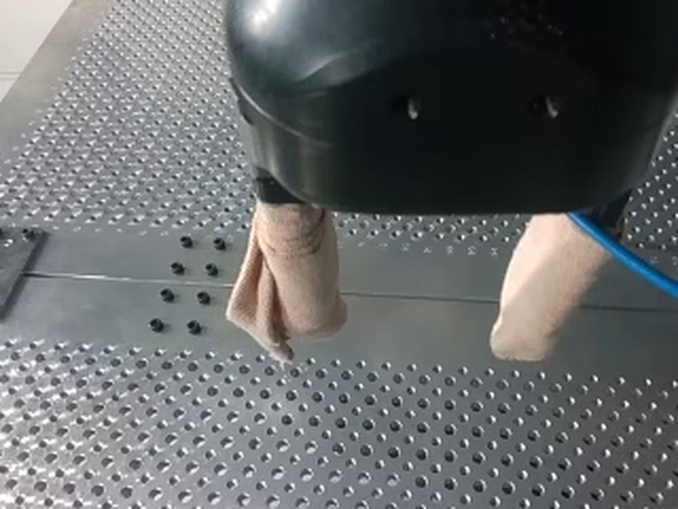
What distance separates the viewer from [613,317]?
52.1 centimetres

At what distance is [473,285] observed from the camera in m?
0.550

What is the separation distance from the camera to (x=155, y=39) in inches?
32.25

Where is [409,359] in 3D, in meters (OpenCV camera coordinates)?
(0.056, 0.083, 0.505)

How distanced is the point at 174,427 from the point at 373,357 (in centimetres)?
15.7

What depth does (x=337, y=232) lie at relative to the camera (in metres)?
0.599

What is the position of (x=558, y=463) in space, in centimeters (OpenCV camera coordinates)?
(15.6, 14.9, 44.5)

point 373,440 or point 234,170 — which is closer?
point 373,440

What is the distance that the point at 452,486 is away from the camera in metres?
0.443

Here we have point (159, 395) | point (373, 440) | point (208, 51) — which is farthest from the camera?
point (208, 51)

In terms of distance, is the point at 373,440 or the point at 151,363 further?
the point at 151,363

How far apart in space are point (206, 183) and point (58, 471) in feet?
0.971

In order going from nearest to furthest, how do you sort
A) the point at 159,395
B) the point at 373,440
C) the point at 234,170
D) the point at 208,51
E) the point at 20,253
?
the point at 373,440 → the point at 159,395 → the point at 20,253 → the point at 234,170 → the point at 208,51

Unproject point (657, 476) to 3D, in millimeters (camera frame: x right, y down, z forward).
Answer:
(223, 155, 432)

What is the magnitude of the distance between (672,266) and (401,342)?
25.6 cm

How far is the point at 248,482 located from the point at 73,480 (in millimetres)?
121

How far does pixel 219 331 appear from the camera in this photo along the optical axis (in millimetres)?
532

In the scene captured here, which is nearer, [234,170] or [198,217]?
[198,217]

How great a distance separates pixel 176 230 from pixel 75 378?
0.532ft

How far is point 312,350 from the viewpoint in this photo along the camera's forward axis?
0.515 meters

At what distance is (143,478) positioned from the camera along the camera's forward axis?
458 mm

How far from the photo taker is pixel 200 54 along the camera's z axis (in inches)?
31.32

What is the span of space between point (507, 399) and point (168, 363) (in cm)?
26.5
